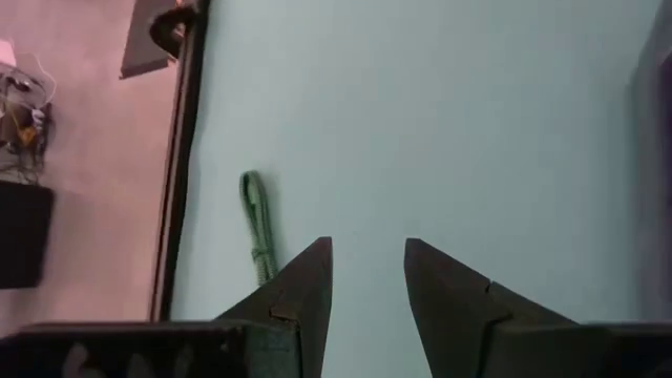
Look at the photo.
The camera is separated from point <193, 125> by 415 millimeters.
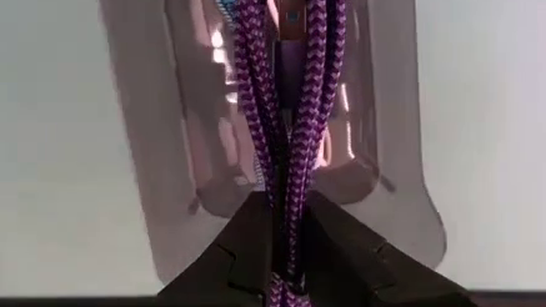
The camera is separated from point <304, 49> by 90 millimeters.
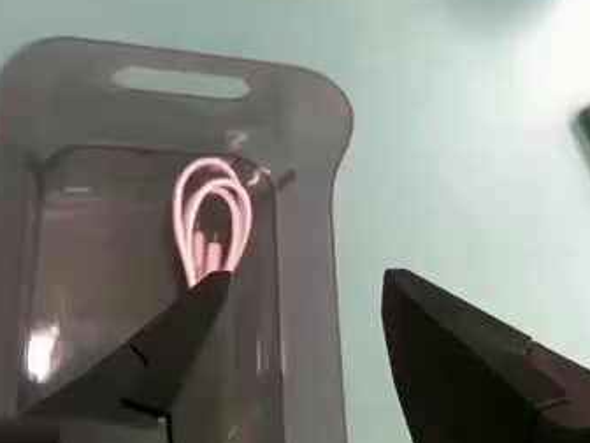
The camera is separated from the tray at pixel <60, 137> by 256 millimeters.
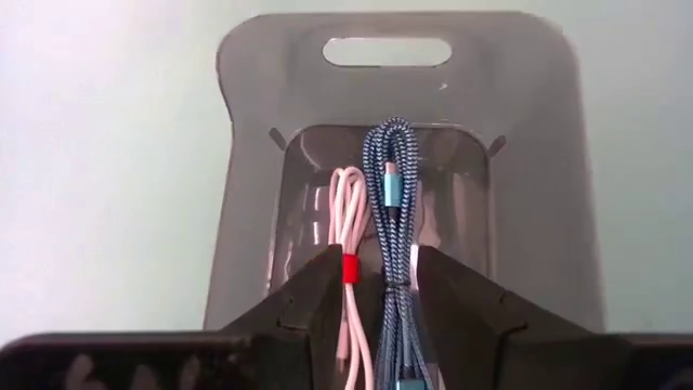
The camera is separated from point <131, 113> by 244 millimeters.
